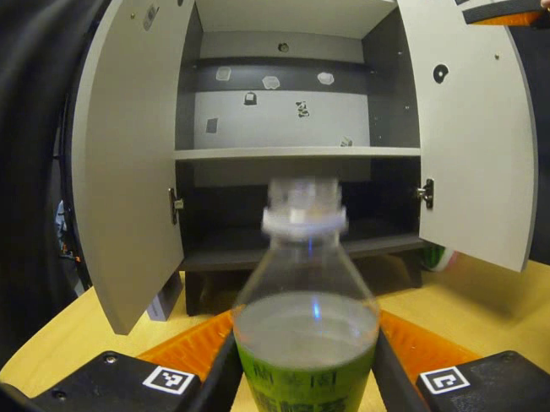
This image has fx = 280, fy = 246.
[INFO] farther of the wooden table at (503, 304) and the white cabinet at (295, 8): white cabinet
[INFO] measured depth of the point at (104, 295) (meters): 0.190
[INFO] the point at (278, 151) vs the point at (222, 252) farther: point at (222, 252)
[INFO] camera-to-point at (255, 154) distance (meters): 0.418
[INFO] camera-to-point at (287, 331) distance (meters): 0.097
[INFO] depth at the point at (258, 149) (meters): 0.419
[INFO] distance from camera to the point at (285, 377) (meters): 0.093
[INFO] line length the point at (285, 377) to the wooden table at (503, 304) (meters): 0.532
